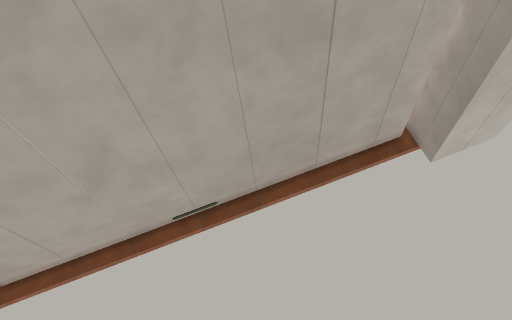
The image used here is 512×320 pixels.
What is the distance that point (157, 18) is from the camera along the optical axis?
90.3 cm

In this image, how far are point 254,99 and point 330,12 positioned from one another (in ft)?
1.16

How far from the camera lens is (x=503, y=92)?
1.49 meters

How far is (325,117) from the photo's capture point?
1538mm

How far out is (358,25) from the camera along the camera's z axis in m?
1.17

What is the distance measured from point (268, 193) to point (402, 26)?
0.93 metres

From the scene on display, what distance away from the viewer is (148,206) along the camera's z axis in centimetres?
162.2

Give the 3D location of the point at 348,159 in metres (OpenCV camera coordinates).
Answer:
(0.442, -0.002, 1.909)

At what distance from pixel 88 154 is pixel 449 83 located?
4.325ft

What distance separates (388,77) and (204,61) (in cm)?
73.8

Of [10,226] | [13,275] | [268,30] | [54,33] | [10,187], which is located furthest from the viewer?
[13,275]

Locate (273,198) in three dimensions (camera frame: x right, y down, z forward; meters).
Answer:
(0.081, 0.178, 1.844)

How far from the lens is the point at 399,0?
1140mm

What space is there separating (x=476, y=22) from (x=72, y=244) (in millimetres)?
1715

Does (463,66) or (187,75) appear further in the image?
(463,66)

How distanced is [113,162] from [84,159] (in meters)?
0.09

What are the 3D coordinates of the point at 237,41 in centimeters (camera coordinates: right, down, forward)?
(-4.9, -31.1, 104.8)

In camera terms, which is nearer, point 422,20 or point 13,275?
point 422,20

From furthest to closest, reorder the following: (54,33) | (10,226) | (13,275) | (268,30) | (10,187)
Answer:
(13,275) → (10,226) → (10,187) → (268,30) → (54,33)

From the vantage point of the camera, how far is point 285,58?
3.844 feet

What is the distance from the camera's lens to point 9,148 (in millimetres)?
1075

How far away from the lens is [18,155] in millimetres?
1109
